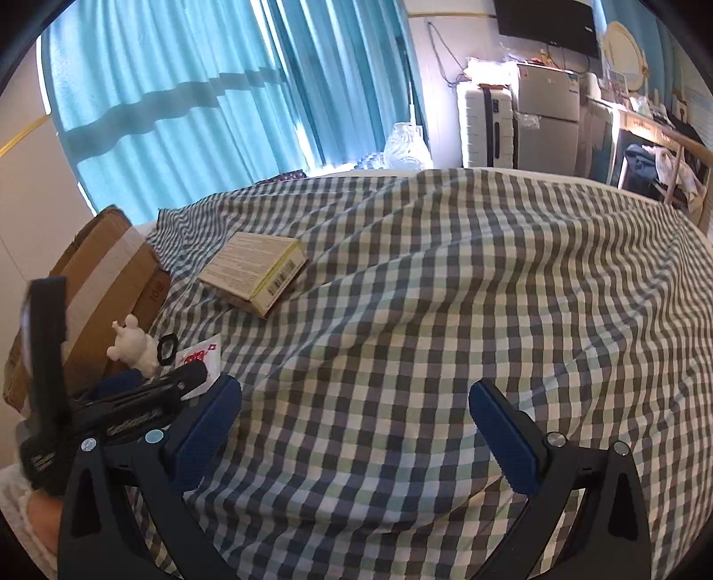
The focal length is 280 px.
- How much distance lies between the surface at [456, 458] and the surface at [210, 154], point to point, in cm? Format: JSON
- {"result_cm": 144.3}
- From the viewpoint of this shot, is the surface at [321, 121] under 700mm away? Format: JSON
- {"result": false}
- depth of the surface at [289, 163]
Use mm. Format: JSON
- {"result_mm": 1765}
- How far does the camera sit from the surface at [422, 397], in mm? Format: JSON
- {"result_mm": 167}
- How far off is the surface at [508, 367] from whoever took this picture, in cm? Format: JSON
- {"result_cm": 16.0}
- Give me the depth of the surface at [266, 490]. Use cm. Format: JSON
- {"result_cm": 14.3}
